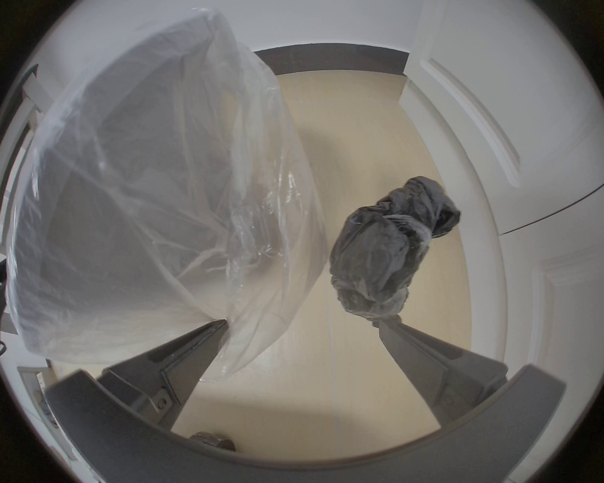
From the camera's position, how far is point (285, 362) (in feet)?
0.66

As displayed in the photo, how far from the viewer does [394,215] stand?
8.9 cm

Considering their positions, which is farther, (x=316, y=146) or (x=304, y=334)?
(x=316, y=146)

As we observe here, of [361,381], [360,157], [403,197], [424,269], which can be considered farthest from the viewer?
[360,157]

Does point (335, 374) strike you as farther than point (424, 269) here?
No

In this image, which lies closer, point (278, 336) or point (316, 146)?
point (278, 336)

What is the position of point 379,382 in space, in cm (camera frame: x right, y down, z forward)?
(11.6, 20.9, 18.1)

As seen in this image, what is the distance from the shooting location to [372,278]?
0.253 ft

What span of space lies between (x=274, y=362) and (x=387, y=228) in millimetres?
232

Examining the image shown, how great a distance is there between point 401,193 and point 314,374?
24.7cm

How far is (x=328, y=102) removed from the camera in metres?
0.32

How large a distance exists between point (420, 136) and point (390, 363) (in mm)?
455

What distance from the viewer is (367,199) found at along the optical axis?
25.4 centimetres

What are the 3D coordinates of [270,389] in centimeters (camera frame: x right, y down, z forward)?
(-4.8, 22.0, 18.9)

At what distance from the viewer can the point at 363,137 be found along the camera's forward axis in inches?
11.24

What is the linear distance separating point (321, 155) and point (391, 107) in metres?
0.27

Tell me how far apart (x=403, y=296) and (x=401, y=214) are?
0.07 metres

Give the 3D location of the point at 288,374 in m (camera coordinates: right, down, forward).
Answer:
(-0.020, 0.192, 0.195)

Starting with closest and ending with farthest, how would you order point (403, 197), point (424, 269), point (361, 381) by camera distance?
point (403, 197) < point (361, 381) < point (424, 269)

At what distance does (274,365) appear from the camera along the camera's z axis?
0.654 ft

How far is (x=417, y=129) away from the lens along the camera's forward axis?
28.0cm

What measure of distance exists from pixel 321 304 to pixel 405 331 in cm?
15.8

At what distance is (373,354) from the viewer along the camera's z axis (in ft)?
0.64
